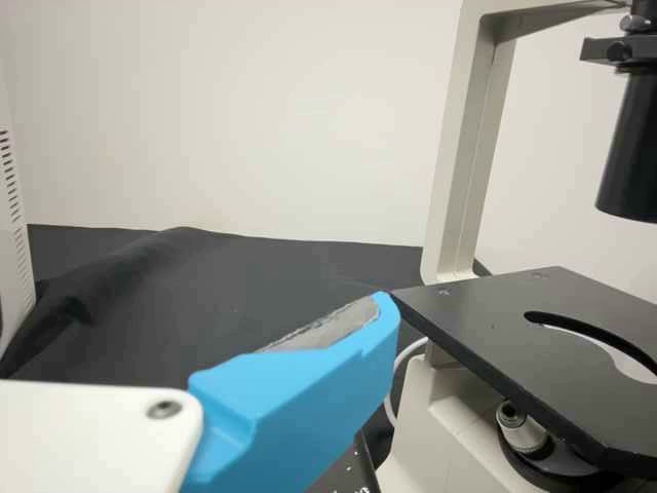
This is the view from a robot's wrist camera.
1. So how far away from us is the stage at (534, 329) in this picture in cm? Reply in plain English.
Somewhere near 27.9 centimetres.
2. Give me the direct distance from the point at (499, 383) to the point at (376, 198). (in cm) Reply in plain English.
~80.8 centimetres
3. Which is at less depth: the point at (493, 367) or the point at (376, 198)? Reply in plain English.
the point at (493, 367)
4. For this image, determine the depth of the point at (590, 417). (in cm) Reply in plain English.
Roughly 20.2 centimetres from the viewpoint.
